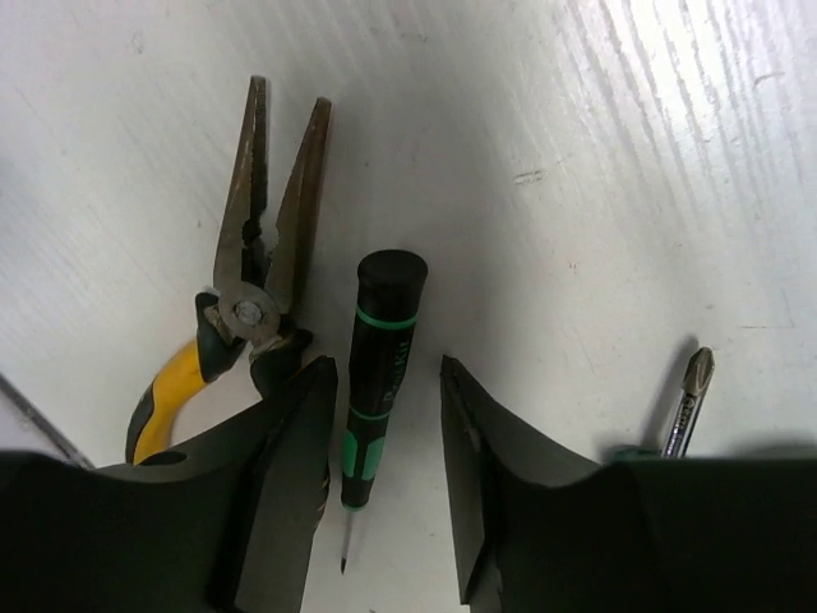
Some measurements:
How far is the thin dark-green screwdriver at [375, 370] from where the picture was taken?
~134 millimeters
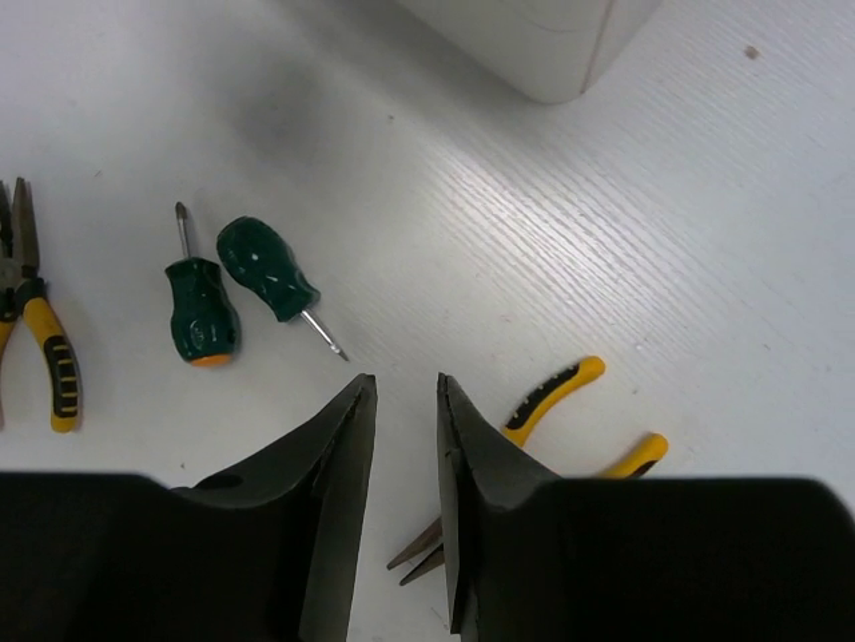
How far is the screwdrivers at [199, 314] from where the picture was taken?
~284 millimeters
